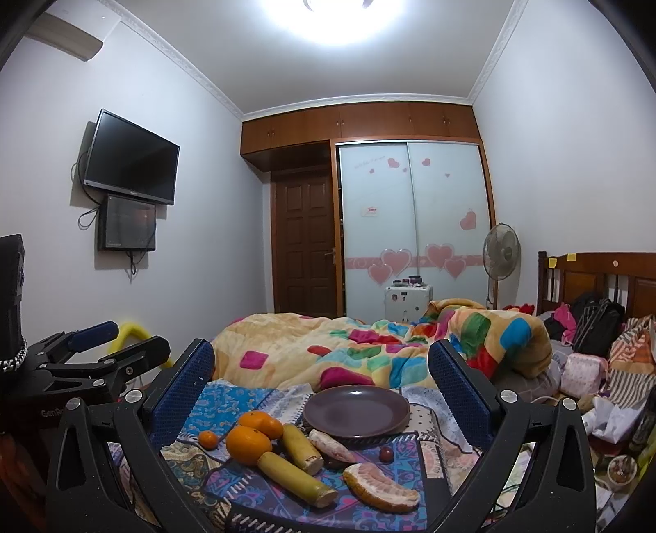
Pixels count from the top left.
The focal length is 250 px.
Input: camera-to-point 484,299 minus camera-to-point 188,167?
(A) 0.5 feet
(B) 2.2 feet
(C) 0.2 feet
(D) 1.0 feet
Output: (D) 1.0 feet
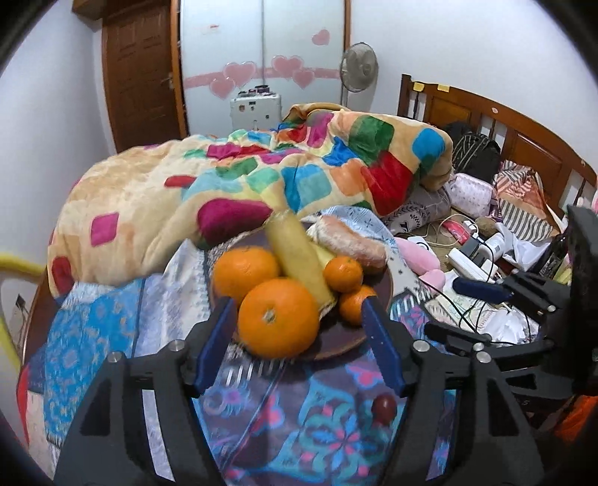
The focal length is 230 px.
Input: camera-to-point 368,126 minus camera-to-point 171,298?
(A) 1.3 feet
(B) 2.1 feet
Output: (A) 1.3 feet
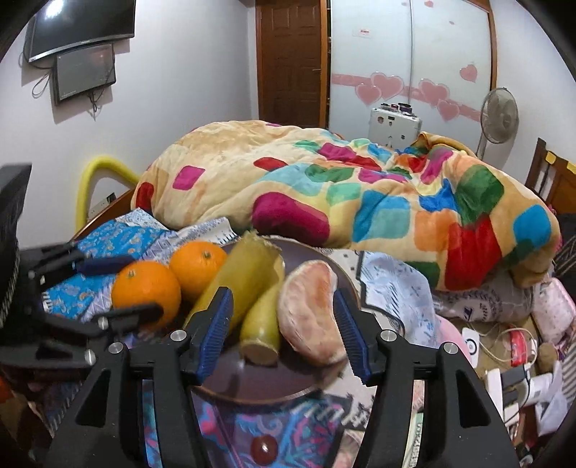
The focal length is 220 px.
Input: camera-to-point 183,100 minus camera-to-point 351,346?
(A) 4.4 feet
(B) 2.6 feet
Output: (A) 4.4 feet
